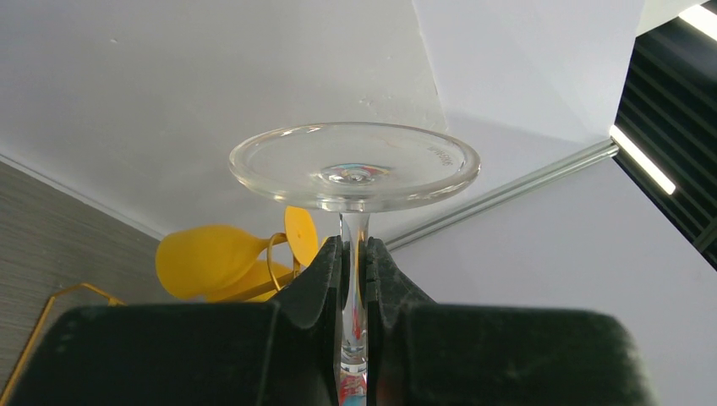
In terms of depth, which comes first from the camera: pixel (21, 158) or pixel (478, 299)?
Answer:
Should be pixel (21, 158).
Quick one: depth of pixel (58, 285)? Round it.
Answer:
Looks like 48 cm.
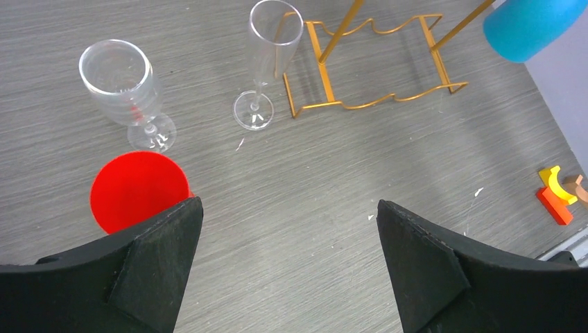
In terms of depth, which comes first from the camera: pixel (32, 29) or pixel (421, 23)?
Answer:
Should be pixel (32, 29).
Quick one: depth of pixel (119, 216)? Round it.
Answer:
Looks like 30 cm.
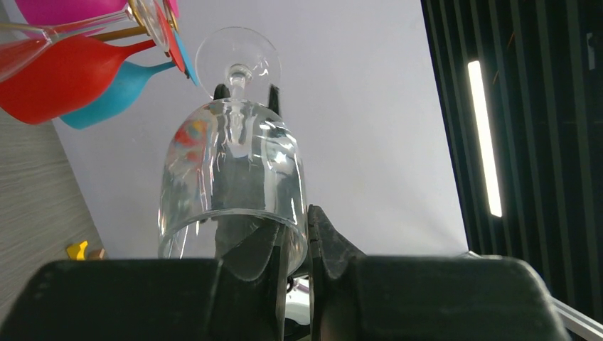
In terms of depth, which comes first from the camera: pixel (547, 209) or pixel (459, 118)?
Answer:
Should be pixel (547, 209).
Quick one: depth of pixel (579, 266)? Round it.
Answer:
Looks like 196 cm.
